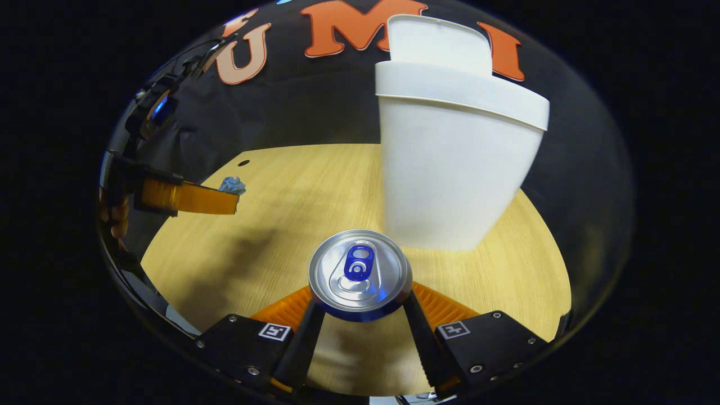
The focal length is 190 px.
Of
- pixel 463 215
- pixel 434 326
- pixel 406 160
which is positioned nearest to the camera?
pixel 434 326

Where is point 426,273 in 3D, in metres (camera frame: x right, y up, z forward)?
(0.085, -0.097, 0.210)

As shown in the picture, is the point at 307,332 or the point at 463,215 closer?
the point at 307,332

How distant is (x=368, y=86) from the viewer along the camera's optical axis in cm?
37.0

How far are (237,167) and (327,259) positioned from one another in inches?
22.35

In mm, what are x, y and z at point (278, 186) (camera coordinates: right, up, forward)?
(-185, 53, 374)

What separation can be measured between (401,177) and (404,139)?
0.131 ft

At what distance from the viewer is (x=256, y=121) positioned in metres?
0.47

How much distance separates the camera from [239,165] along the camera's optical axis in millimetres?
489

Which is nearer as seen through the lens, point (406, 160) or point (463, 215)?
point (406, 160)

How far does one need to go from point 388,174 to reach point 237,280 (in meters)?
0.26

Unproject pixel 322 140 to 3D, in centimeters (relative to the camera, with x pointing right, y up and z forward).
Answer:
(-12.3, 24.3, 54.1)

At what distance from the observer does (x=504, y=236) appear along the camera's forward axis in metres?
0.24

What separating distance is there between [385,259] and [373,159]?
38.8 cm

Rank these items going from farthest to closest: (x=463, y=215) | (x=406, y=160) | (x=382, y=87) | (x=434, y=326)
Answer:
1. (x=463, y=215)
2. (x=406, y=160)
3. (x=382, y=87)
4. (x=434, y=326)

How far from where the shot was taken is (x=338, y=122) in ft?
1.59

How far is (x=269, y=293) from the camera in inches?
7.44

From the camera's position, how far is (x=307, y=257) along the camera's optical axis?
23.6 cm

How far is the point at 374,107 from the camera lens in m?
0.43

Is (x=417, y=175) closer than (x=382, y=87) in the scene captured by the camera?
No

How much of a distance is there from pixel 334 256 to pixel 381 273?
3.0 centimetres

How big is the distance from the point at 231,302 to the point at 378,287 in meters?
0.23

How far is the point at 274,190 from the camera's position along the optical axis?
1.186ft
